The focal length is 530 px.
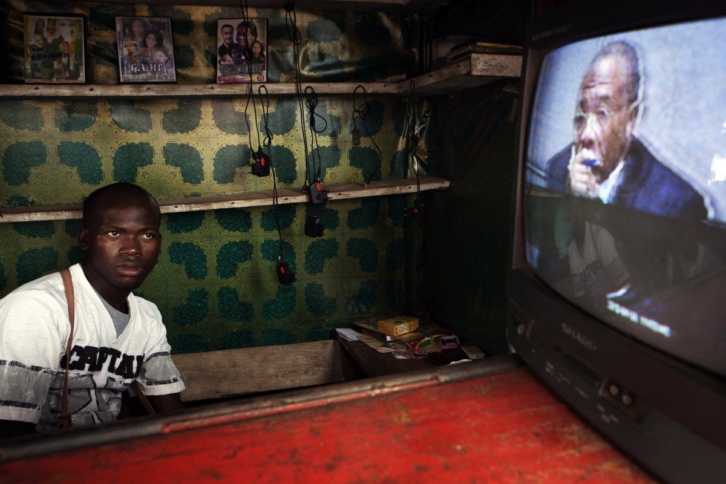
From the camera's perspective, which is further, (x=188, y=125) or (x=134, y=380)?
(x=188, y=125)

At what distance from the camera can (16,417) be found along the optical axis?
5.28 ft

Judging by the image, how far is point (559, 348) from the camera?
97 centimetres

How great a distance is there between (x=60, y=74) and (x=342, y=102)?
1.61 meters

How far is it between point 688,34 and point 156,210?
185cm

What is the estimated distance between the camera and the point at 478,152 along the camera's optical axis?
113 inches

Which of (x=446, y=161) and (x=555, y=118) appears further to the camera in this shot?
(x=446, y=161)

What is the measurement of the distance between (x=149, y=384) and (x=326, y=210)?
5.71 feet

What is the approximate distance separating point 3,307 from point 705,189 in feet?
6.12

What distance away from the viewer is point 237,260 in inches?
135

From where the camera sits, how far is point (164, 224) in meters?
3.29

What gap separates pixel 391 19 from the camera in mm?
3361

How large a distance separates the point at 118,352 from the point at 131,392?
0.26 m

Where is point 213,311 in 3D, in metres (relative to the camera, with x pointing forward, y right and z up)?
(3.47, -0.99, -0.46)

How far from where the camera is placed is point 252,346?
11.7ft

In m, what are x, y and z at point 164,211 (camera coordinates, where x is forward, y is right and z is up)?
(2.88, -1.09, 0.17)

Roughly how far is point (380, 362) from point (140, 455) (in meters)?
2.24

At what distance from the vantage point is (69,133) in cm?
307

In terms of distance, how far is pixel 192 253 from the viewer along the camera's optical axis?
3.37m

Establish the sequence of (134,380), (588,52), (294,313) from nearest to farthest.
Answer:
(588,52)
(134,380)
(294,313)

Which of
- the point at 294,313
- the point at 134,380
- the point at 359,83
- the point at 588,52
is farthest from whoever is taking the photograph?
the point at 294,313

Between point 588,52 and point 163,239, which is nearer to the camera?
point 588,52

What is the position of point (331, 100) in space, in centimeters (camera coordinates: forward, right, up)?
(336, -20, 90)
